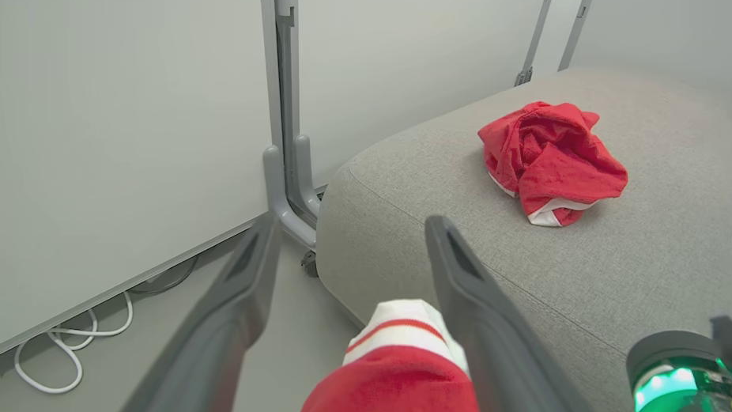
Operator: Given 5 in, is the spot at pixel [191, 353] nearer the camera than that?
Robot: yes
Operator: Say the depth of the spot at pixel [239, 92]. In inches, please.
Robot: 27 in
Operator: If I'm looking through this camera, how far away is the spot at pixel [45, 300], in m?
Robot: 0.61 m
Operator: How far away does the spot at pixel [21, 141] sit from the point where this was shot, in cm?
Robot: 50 cm
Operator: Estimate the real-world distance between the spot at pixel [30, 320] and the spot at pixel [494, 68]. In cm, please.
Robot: 138 cm
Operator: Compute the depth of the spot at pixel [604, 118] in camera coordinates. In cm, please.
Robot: 69 cm
